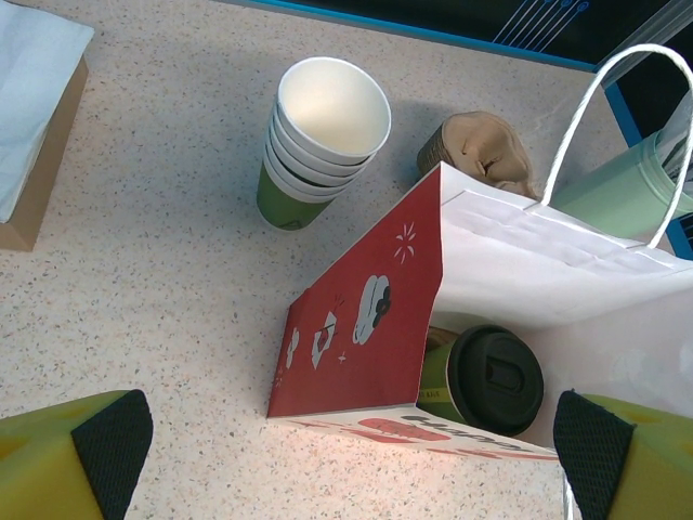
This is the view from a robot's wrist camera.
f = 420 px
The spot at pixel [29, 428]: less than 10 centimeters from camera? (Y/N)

Y

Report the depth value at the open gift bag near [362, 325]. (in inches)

8.9 inches

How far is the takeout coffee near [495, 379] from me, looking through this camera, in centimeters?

32.8 centimeters

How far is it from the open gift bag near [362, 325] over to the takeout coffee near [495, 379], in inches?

6.3 inches

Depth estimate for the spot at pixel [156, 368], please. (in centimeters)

36.0 centimeters

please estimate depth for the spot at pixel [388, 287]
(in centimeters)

21.1 centimeters

